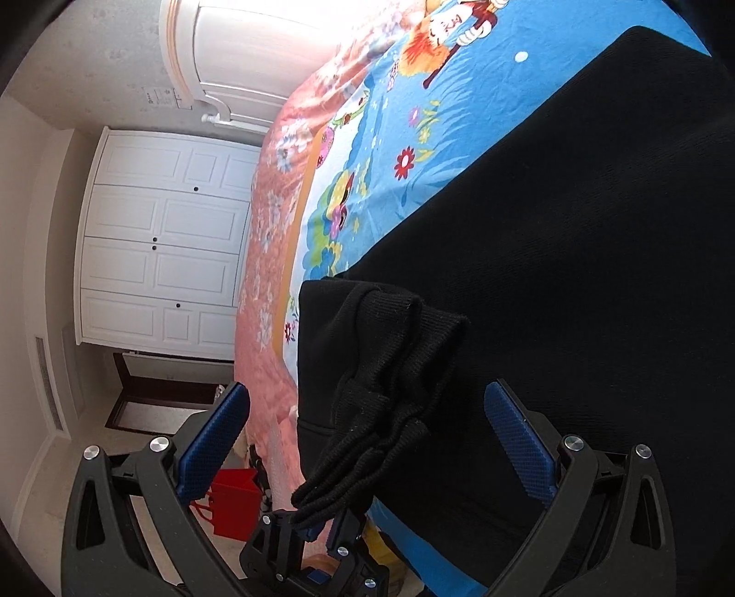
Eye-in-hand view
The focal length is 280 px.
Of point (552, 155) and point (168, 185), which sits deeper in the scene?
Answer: point (168, 185)
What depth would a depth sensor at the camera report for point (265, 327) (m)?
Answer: 0.998 m
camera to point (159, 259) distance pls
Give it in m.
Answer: 1.654 m
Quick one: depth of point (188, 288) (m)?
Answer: 1.819 m
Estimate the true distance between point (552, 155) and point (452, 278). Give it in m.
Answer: 0.093 m
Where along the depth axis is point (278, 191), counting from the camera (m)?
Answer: 0.956 m
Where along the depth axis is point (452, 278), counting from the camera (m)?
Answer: 0.165 m
